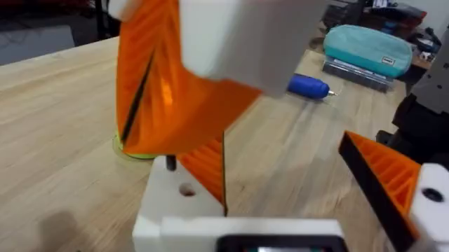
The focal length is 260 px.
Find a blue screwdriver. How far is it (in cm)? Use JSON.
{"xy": [307, 85], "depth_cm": 59.6}
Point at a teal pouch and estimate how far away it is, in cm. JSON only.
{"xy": [368, 45], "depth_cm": 72.9}
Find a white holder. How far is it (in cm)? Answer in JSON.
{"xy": [182, 206], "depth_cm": 11.0}
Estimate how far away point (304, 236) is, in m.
0.088
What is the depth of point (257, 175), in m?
0.387
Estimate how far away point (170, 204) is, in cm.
11.1
